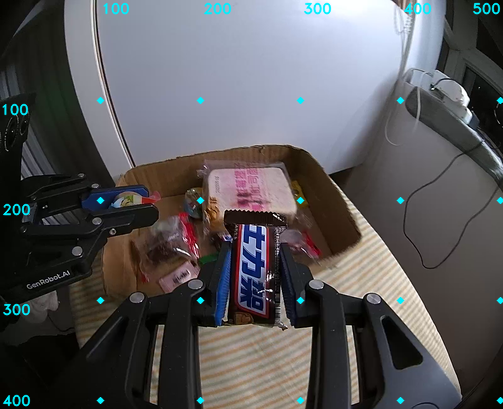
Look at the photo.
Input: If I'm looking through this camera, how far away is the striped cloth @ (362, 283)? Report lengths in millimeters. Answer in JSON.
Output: {"estimate_mm": 198}
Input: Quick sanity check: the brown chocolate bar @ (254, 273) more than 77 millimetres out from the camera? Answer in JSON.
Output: {"estimate": true}
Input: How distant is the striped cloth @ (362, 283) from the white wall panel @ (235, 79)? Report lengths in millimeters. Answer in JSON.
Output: {"estimate_mm": 317}
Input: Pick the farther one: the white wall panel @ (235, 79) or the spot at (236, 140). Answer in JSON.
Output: {"estimate": "spot at (236, 140)"}
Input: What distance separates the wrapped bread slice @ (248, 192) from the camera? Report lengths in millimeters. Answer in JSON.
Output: {"estimate_mm": 224}
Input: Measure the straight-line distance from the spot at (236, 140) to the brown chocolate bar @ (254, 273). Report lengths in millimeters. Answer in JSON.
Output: {"estimate_mm": 258}
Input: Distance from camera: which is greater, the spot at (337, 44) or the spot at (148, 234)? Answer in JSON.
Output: {"estimate": "spot at (337, 44)"}
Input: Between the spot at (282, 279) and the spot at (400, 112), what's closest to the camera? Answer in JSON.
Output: {"estimate": "spot at (282, 279)"}
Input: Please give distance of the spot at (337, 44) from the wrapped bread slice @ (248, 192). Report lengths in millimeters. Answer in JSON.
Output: {"estimate_mm": 301}
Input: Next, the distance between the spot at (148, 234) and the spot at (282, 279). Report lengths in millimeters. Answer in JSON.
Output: {"estimate_mm": 168}
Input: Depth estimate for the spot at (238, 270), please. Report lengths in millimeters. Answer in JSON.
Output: {"estimate_mm": 98}
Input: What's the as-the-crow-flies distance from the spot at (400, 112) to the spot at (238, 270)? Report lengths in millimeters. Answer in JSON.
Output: {"estimate_mm": 550}
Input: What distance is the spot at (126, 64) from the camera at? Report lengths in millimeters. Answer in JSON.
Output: {"estimate_mm": 149}
